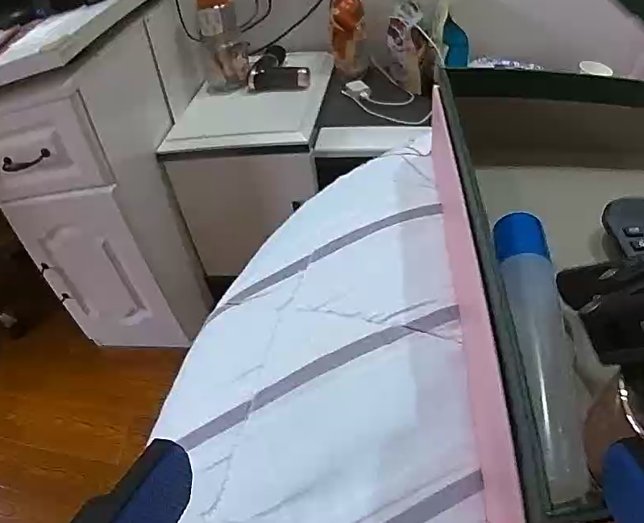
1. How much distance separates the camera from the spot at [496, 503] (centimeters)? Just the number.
13.1
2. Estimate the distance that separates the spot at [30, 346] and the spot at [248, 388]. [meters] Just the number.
1.240
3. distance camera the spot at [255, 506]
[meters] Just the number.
0.157
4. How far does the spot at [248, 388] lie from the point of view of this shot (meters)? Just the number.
0.193
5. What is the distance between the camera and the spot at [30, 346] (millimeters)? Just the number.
1158
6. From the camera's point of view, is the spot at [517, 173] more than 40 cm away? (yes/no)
No
